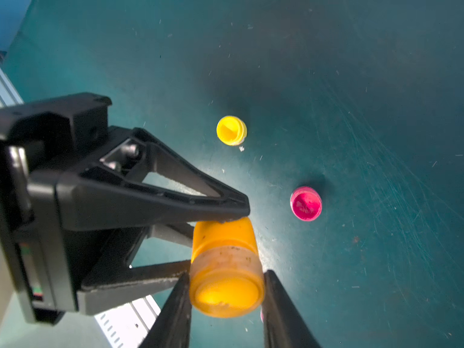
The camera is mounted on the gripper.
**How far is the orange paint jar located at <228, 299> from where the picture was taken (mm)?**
around 88 millimeters

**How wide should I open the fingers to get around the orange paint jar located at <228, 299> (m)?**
around 0.033 meters

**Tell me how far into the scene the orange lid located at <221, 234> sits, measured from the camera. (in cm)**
around 10.5 centimeters

